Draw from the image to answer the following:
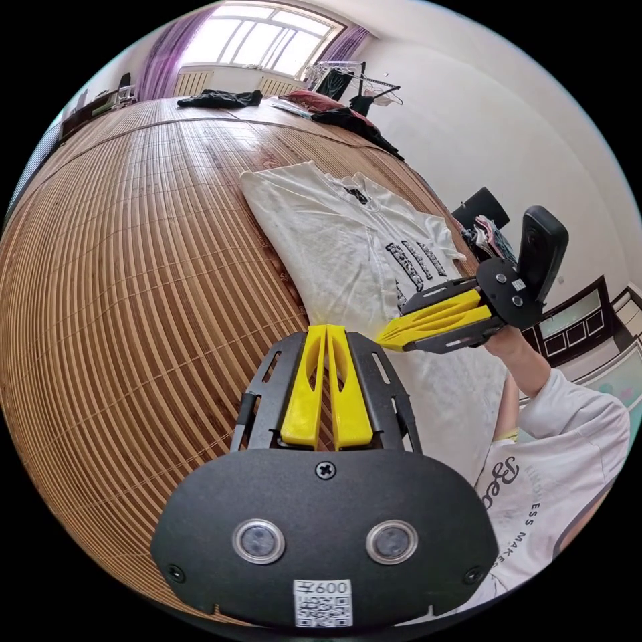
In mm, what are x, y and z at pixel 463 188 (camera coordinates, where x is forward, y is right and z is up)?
(2508, 2804, 2795)

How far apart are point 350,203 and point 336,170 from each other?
0.887 ft

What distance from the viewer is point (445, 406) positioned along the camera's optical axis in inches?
16.16

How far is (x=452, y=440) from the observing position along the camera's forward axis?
15.14 inches

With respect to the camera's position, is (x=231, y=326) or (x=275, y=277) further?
(x=275, y=277)

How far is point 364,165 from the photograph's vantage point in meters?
0.839

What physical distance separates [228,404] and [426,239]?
3.356ft

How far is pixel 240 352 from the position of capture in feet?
0.824

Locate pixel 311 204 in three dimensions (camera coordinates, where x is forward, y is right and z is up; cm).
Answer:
(42.3, -3.2, 31.5)

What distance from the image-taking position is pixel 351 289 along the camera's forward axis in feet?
1.254

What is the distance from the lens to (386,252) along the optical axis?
52.1 cm

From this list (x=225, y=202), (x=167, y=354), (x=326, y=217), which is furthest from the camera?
(x=326, y=217)

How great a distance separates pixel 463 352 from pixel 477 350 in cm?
17.9

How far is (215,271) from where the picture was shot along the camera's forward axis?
271 mm

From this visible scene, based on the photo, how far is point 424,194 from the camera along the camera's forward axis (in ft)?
3.793

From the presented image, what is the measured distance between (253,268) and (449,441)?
611mm

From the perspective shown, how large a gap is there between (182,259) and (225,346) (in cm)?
16.7

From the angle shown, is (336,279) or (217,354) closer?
(217,354)

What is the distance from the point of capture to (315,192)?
455 mm

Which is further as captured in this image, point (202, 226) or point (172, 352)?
point (202, 226)

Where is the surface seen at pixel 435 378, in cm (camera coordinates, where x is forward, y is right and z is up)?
(42.5, 28.6, -12.6)

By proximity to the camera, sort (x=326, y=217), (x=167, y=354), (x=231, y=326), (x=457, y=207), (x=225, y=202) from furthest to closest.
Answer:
(x=457, y=207)
(x=326, y=217)
(x=225, y=202)
(x=231, y=326)
(x=167, y=354)

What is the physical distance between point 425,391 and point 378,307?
22.7cm
